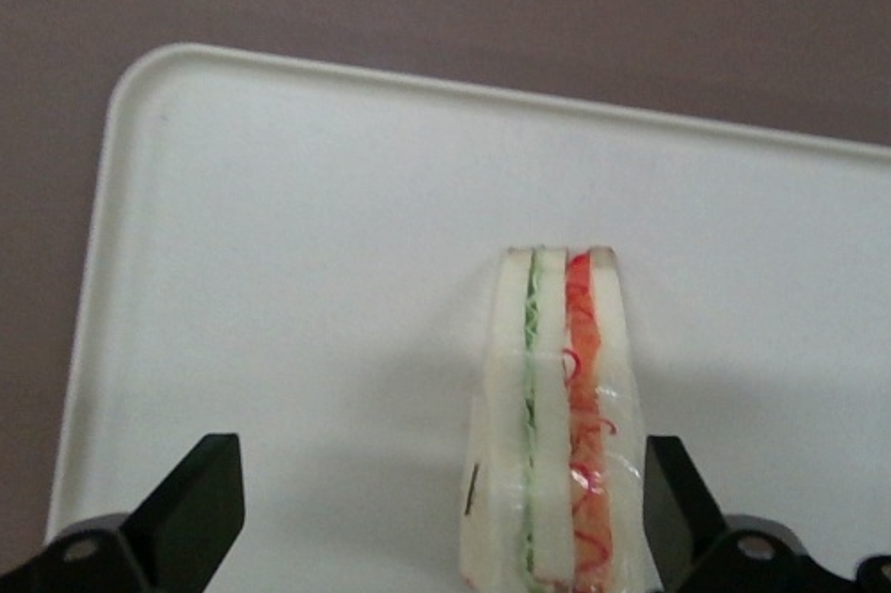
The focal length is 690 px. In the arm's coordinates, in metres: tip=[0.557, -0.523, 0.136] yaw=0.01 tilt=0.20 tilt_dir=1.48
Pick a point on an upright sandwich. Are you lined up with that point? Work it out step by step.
Upright sandwich: at (553, 430)
Going straight down, the gripper lands at: (464, 355)
Error right in the image ~ 0.031 m
Error up in the image ~ -0.013 m
Image right, in the arm's axes = (cos(yaw), sin(yaw)) = (cos(0.01), sin(0.01)) = (1.000, 0.010)
Image up, in the arm's axes = (-sin(yaw), cos(yaw)) = (-0.010, 1.000)
Move = error right * image right + error up * image up = 0.031 * (1.000, 0.010) + (-0.013) * (-0.010, 1.000) = (0.031, -0.013) m
Target = tip + move = (0.557, -0.523) + (0.031, -0.013) = (0.588, -0.536) m
Distance to move = sqrt(0.031**2 + (-0.013)**2) = 0.034 m
Lined up (within 0.02 m)? 0.034 >= 0.02, so no
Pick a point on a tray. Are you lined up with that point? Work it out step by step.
Tray: at (282, 253)
Going straight down, the gripper lands at: (464, 355)
Error right in the image ~ -0.078 m
Error up in the image ~ 0.045 m
Image right, in the arm's axes = (cos(yaw), sin(yaw)) = (cos(0.01), sin(0.01)) = (1.000, 0.010)
Image up, in the arm's axes = (-sin(yaw), cos(yaw)) = (-0.010, 1.000)
Move = error right * image right + error up * image up = -0.078 * (1.000, 0.010) + 0.045 * (-0.010, 1.000) = (-0.078, 0.044) m
Target = tip + move = (0.557, -0.523) + (-0.078, 0.044) = (0.479, -0.479) m
Distance to move = sqrt((-0.078)**2 + 0.044**2) = 0.090 m
Lined up (within 0.02 m)? 0.090 >= 0.02, so no
